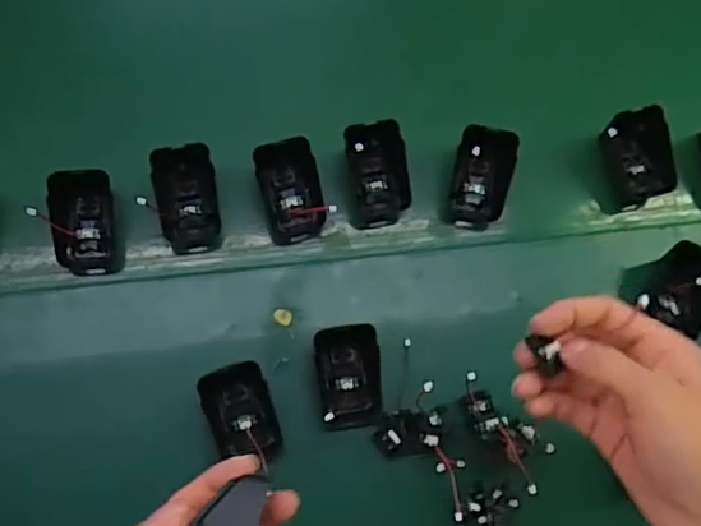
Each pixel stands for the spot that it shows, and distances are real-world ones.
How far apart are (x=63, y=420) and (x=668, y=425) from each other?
38.8 centimetres

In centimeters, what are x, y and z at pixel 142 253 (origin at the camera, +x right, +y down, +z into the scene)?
(-15.8, -0.7, 53.7)

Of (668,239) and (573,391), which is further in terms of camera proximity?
(668,239)

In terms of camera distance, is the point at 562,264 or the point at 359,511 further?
the point at 562,264

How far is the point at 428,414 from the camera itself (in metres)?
0.51

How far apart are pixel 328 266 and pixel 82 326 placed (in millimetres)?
185

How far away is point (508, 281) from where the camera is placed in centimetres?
54.8

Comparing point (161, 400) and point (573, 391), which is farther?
point (161, 400)

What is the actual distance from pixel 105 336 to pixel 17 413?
7.9 cm

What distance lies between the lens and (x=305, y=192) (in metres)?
0.55

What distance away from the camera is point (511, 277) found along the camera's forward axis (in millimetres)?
549

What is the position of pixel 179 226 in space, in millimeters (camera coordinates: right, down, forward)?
(-128, -27, 530)

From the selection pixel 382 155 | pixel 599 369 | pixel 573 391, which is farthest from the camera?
pixel 382 155

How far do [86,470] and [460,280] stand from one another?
30.3 cm

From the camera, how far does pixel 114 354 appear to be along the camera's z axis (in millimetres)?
510

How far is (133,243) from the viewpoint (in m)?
0.54

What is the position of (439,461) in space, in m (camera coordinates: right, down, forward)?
(0.062, 0.137, 0.499)

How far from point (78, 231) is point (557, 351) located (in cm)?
34.4

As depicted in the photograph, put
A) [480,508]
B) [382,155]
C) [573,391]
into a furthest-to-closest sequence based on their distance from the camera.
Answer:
1. [382,155]
2. [480,508]
3. [573,391]

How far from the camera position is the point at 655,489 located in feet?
1.12

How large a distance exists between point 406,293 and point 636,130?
22.2cm

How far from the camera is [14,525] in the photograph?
479mm

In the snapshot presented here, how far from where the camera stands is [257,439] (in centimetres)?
49.6
